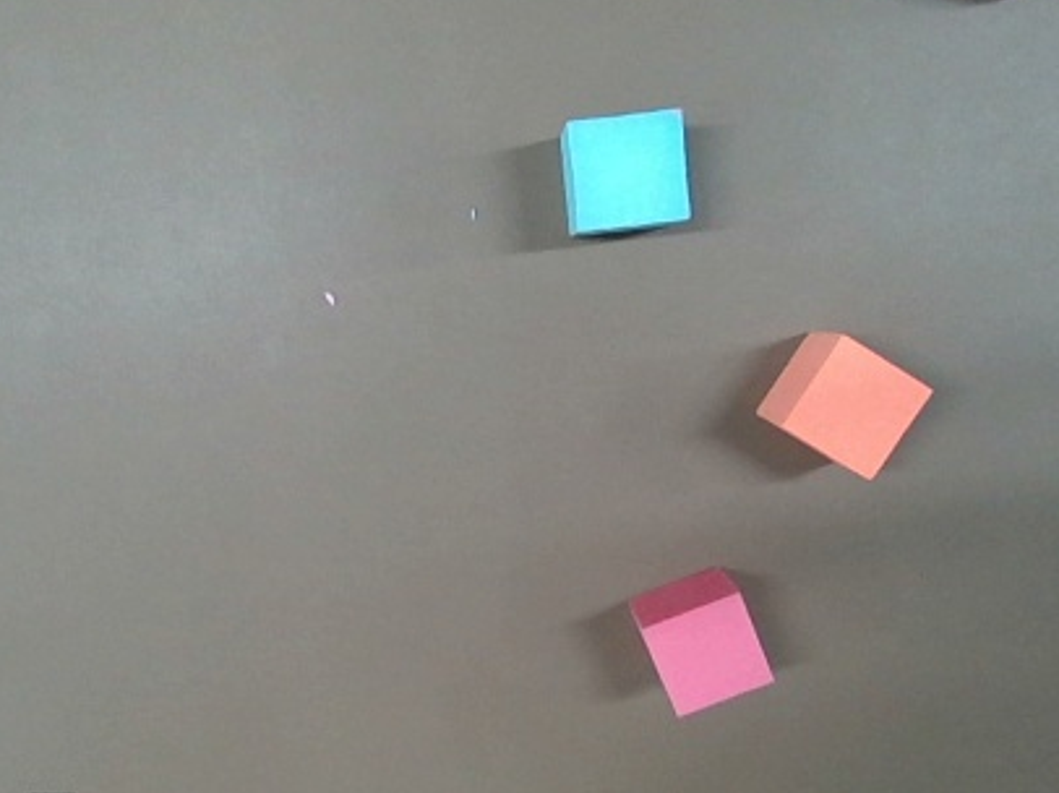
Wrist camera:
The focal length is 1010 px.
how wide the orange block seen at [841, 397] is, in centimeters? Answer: 7.4 centimeters
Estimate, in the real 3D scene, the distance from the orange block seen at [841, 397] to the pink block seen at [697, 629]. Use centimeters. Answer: 15.4 centimeters
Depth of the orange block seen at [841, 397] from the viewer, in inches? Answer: 21.9 inches
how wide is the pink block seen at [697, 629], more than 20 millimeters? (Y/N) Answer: Y
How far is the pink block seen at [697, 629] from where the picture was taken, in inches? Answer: 23.2 inches
